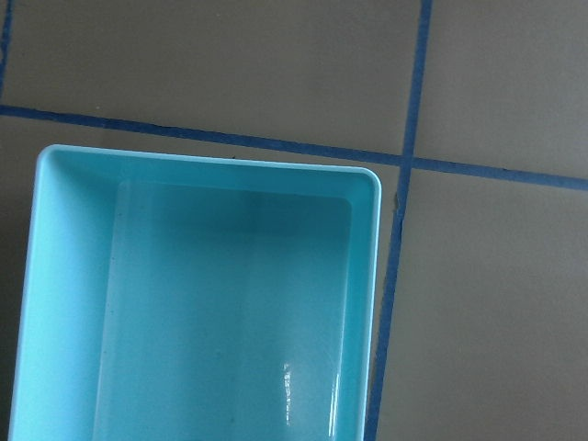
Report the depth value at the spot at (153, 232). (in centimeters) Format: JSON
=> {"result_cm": 40.3}
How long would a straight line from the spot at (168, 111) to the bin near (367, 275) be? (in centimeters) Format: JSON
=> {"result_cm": 25.0}
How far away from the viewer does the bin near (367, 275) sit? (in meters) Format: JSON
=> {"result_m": 0.304}
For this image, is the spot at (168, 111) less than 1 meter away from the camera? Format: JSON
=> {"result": true}
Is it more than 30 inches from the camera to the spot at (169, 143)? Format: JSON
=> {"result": false}
